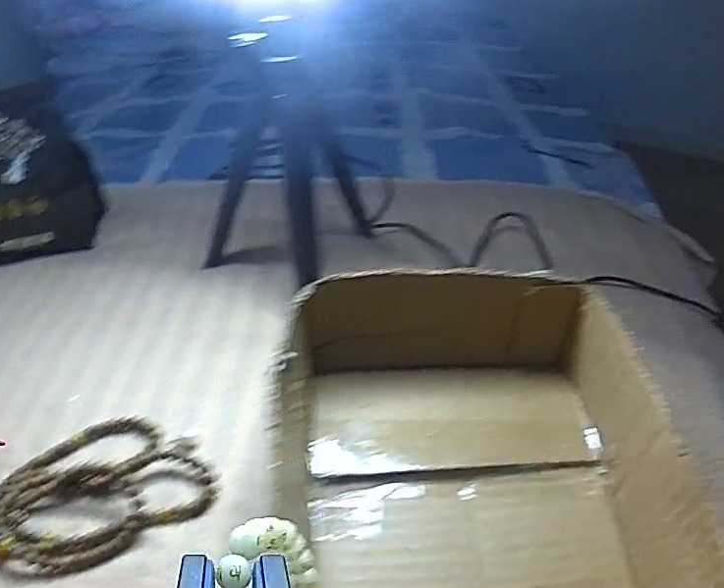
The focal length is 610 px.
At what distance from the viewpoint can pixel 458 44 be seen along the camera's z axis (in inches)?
43.18

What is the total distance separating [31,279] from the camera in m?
0.434

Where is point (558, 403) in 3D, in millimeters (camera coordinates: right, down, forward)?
(111, 56, 320)

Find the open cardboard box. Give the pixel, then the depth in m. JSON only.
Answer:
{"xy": [501, 511], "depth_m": 0.266}

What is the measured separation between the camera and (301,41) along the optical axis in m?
0.337

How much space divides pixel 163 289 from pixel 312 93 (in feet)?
0.578

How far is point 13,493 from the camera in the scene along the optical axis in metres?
0.263

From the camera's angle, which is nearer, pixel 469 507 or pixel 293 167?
pixel 469 507

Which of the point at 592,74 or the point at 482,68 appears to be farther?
the point at 592,74

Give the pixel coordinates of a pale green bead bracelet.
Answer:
[270, 546]

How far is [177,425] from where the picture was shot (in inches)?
12.27

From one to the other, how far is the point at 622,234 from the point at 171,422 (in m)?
0.400

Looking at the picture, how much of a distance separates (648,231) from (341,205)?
10.98 inches

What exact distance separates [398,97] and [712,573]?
2.352 ft

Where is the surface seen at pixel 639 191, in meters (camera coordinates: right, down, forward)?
(0.298, -0.119, 0.595)

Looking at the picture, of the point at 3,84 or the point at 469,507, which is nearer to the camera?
the point at 469,507

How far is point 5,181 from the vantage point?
42.5 cm

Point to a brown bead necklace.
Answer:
(98, 497)

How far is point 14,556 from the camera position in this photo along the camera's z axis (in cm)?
23.5

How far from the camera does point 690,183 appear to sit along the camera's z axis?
1.405m
